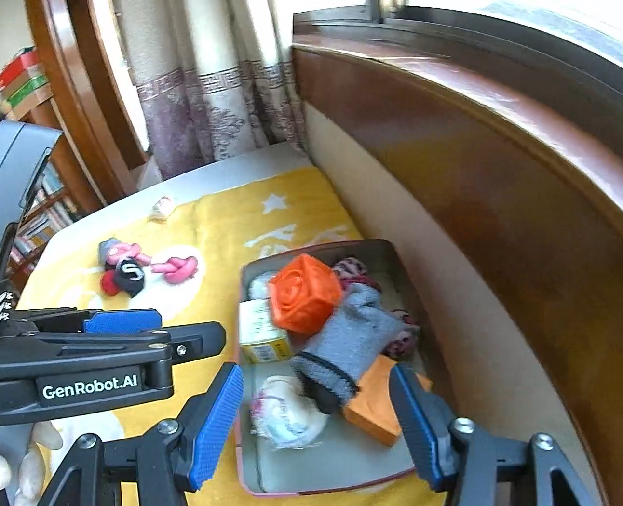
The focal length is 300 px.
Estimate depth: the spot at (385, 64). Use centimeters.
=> The depth is 21.7 centimeters.
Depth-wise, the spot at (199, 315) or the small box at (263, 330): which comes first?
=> Pretty sure it's the small box at (263, 330).
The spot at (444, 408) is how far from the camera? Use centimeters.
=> I'd say 7.9 centimeters.
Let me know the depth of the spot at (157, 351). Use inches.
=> About 3.4 inches from the camera.
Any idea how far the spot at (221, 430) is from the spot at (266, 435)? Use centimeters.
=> About 14.7 centimeters.
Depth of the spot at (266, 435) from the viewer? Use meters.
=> Approximately 0.201 meters.
